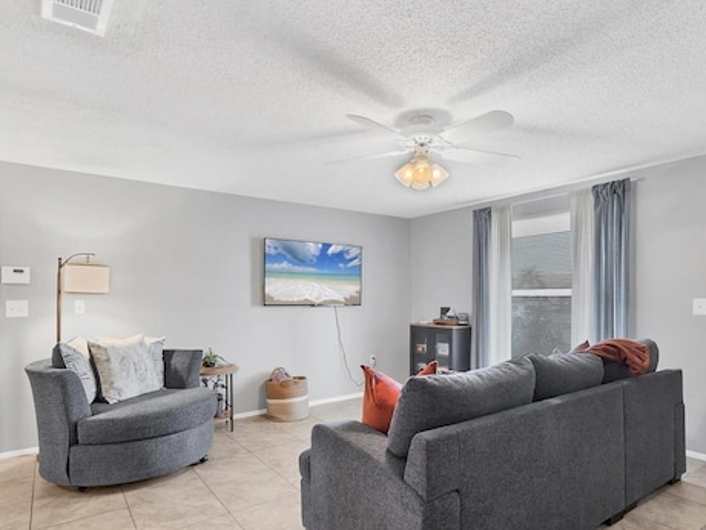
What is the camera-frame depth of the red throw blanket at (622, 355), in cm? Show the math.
Edges: (591, 344), (646, 371)
Physical span across the view ~ 36.4 cm
Span in the image = sqrt((646 - 591)**2 + (371 - 344)**2) = 61 px
Focal length ~ 480 px
Distance from the camera = focal length * physical span / span in the image = 480 * 36.4 / 61 = 286.4 cm
